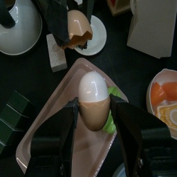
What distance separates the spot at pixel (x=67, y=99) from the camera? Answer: Around 25.3 cm
